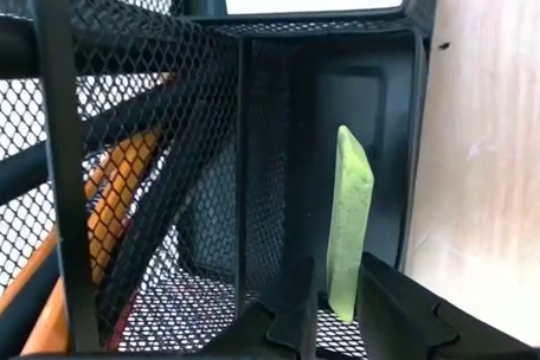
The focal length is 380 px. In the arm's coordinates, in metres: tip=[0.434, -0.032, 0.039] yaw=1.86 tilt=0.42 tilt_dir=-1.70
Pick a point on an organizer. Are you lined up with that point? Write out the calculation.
Organizer: at (240, 87)
Going straight down, the gripper lands at: (364, 228)
Offset right in the image ≈ -0.041 m
Offset up in the image ≈ 0.053 m
Image right, in the arm's axes = (cos(yaw), sin(yaw)) = (cos(1.86), sin(1.86)) = (-0.285, 0.958)
Image up, in the arm's axes = (-sin(yaw), cos(yaw)) = (-0.958, -0.285)
Move = offset right × image right + offset up × image up = -0.041 × (-0.285, 0.958) + 0.053 × (-0.958, -0.285) = (-0.039, -0.054) m
Target = tip + move = (0.434, -0.032) + (-0.039, -0.054) = (0.395, -0.086) m
Length of the move = √((-0.039)² + (-0.054)²) = 0.067 m
Lined up (within 0.02 m)? 0.067 ≥ 0.02, so no
